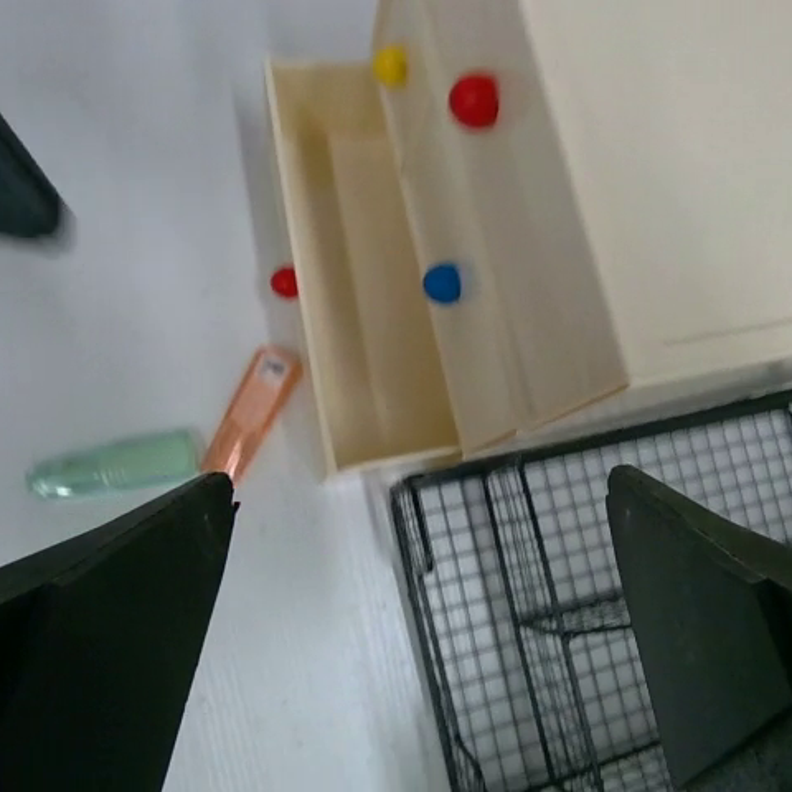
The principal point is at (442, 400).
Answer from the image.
Roughly where is the red knob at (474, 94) relative to the camera, in centimetres? Use x right, y down, z forward for the axes and give x, y, z.
(1.1, -10.2, 21.7)
